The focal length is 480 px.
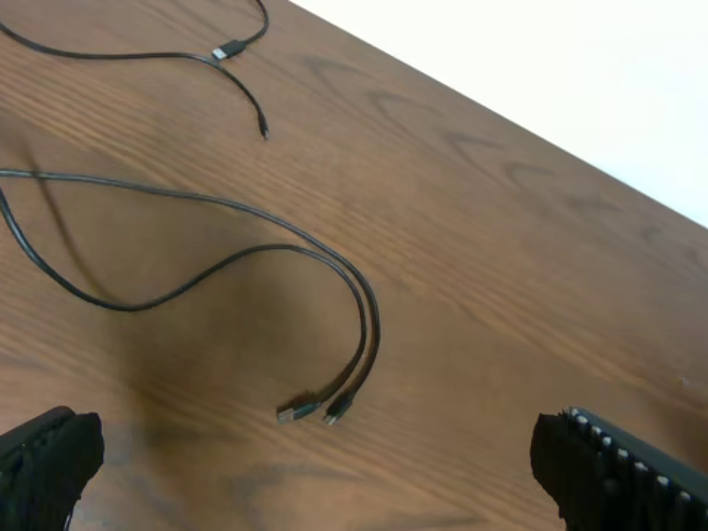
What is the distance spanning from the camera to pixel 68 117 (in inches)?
15.96

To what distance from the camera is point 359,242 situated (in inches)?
18.98

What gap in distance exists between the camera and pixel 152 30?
1.618ft

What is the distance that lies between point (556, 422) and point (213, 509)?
0.965ft

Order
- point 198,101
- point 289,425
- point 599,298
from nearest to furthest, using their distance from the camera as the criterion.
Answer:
point 289,425
point 198,101
point 599,298

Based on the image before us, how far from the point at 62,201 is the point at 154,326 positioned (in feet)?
0.423

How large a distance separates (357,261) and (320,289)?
5.3 centimetres

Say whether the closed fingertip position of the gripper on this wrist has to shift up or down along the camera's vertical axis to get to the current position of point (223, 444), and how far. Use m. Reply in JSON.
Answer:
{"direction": "down", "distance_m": 0.097}

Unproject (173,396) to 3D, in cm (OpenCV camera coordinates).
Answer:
(-13.3, 9.6, 34.1)

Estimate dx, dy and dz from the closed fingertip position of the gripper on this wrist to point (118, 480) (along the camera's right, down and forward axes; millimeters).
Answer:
(-148, 108, 208)

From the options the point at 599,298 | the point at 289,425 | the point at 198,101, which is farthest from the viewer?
the point at 599,298

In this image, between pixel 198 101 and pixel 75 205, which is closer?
pixel 75 205

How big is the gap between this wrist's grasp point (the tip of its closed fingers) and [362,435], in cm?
31.5

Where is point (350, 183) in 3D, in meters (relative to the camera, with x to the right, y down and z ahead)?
(-0.005, -0.088, 0.515)

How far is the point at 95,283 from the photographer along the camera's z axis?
35.2 cm

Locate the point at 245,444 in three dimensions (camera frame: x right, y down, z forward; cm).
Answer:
(-8.1, 13.3, 34.9)

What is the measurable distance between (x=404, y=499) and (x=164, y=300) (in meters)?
0.248

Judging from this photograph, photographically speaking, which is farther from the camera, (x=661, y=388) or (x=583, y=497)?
(x=661, y=388)

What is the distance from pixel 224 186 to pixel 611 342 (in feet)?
1.540

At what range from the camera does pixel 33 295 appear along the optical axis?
1.080 ft

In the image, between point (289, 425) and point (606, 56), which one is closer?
point (289, 425)

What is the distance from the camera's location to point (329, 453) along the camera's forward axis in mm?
374

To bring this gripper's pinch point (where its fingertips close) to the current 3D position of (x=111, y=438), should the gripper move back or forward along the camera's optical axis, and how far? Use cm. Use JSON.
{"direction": "forward", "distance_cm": 21.7}

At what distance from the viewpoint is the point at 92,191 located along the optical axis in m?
0.385

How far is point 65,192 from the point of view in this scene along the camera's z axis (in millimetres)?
374

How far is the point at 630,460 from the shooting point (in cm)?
7.6

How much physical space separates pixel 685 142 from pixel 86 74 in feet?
2.460
